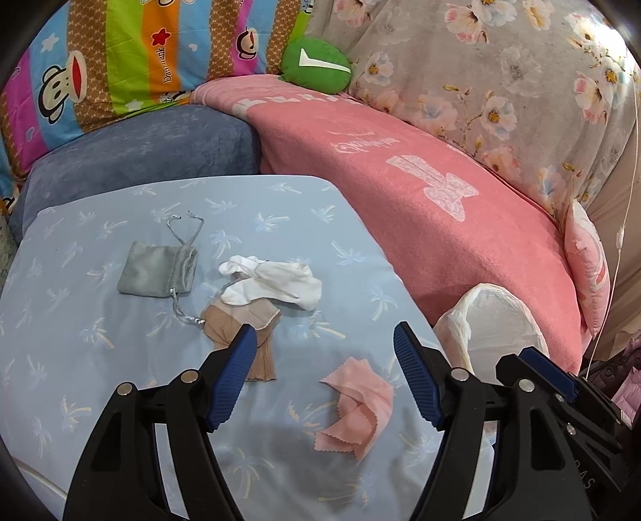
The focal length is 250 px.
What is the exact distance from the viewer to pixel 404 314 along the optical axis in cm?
29.6

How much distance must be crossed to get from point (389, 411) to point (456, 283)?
0.321 meters

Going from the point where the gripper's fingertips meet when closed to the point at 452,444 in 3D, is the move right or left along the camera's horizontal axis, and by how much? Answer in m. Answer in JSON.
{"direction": "right", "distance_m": 0.034}

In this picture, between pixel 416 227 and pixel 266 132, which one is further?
pixel 266 132

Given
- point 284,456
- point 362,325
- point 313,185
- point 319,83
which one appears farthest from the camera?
point 319,83

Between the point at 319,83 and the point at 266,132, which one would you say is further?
the point at 319,83

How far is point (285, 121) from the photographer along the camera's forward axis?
0.554 metres

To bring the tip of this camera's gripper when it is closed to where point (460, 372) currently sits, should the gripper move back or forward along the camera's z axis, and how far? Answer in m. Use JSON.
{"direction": "back", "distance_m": 0.058}

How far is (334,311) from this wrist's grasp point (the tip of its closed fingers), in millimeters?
146

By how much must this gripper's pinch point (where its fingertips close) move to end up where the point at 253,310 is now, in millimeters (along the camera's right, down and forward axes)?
(-68, 11, 92)

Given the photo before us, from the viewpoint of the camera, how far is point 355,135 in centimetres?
58.4

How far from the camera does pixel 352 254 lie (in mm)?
345

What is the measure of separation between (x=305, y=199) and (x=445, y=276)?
30.1 centimetres

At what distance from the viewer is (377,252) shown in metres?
0.363

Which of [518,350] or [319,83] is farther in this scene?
[319,83]

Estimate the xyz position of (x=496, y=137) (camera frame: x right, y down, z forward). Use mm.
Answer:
(672, -490, 708)

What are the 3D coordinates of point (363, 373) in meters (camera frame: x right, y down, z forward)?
(0.037, 0.110, 0.223)

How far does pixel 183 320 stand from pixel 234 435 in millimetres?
123

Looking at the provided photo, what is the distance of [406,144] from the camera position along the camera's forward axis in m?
0.657

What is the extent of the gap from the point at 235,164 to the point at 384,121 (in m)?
0.550

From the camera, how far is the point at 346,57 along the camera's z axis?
913mm

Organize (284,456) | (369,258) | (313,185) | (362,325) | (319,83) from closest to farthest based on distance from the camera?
(284,456), (362,325), (369,258), (313,185), (319,83)

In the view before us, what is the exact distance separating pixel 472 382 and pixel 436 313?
18.17 inches

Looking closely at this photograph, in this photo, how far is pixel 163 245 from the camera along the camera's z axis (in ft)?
0.871

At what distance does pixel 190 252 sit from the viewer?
255 millimetres

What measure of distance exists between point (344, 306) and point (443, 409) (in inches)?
8.64

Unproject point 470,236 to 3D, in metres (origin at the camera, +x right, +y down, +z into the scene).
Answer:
(0.270, -0.048, 0.404)
